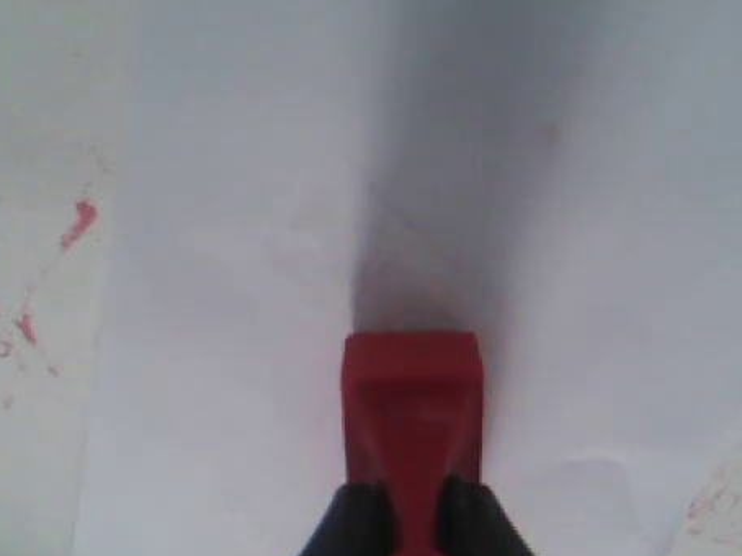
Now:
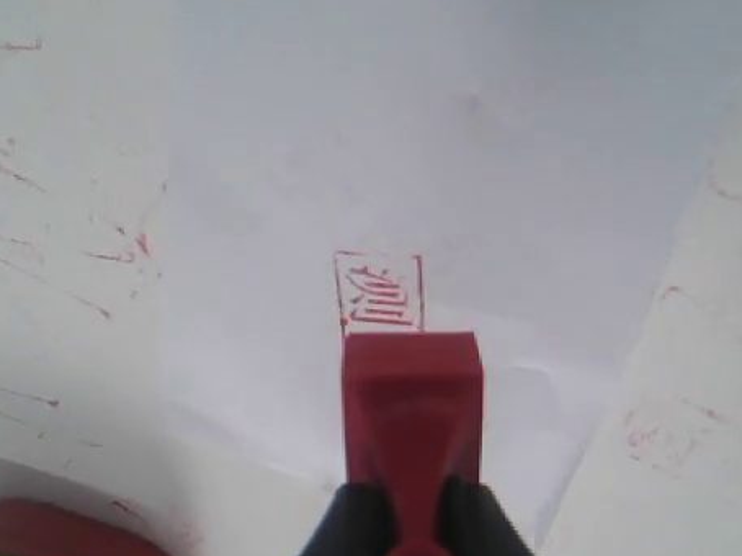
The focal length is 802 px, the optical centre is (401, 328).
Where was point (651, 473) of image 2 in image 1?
[712, 548]
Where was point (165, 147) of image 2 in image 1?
[69, 187]
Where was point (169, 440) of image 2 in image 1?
out of view
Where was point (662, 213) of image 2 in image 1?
[733, 225]
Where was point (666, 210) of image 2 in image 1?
[737, 220]
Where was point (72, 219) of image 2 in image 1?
out of view
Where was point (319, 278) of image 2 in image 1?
[291, 350]
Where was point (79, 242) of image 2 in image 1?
out of view
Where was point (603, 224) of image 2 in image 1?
[663, 245]
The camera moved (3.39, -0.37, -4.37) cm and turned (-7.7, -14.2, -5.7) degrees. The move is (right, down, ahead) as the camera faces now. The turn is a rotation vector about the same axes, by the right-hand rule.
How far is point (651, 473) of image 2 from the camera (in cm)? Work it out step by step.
Match in image 1: (712, 548)
Lens distortion: small
With the camera's turn undone = (712, 548) rotated by (7.7, 14.2, 5.7) degrees = (933, 500)
Parallax in x = 933 − 651 = 282 px
Pixels from centre = 933 − 401 = 532 px
Depth = (focal length × move right − pixels from centre × move ahead) / parallax = (802 × 3.39 − 532 × (-4.37)) / 282 = (2718.78 − (-2324.84)) / 282 = 5043.62 / 282 = 17.9 cm
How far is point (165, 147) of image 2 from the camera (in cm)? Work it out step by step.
Match in image 1: (69, 187)
Lens distortion: small
With the camera's turn undone = (69, 187) rotated by (7.7, 14.2, 5.7) degrees = (297, 63)
Parallax in x = 297 − 165 = 132 px
Pixels from centre = 297 − 401 = -104 px
Depth = (focal length × move right − pixels from centre × move ahead) / parallax = (802 × 3.39 − (-104) × (-4.37)) / 132 = (2718.78 − 454.48) / 132 = 2264.3 / 132 = 17.2 cm
